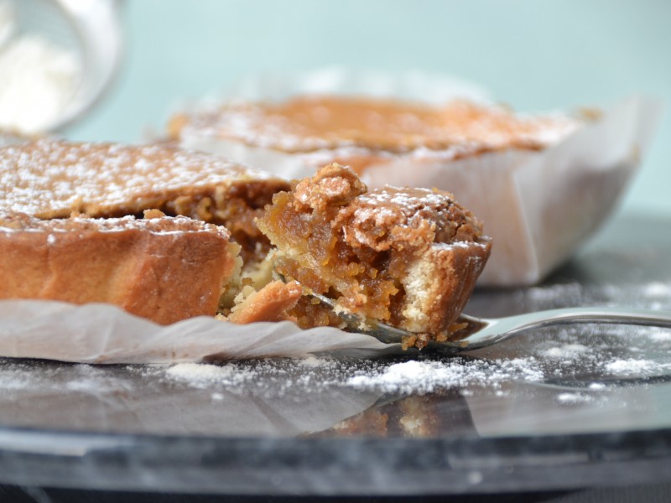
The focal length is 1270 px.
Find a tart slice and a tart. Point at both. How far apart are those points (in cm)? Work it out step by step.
Tart slice: at (378, 250), depth ≈ 23.6 cm
Tart: at (423, 160), depth ≈ 30.4 cm
Offset across the image ≈ 2.5 cm
Depth offset = 30.4 - 23.6 = 6.8 cm
Distance = √(offset across the image² + depth offset²) = √(2.5² + 6.8²) = 7.2 cm
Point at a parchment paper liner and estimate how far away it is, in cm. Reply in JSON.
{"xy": [481, 183], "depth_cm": 30.8}
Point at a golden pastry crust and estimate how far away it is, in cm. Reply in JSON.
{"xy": [369, 126], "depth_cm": 36.2}
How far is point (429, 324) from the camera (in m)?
0.24
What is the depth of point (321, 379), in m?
0.22
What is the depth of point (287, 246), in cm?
24.5
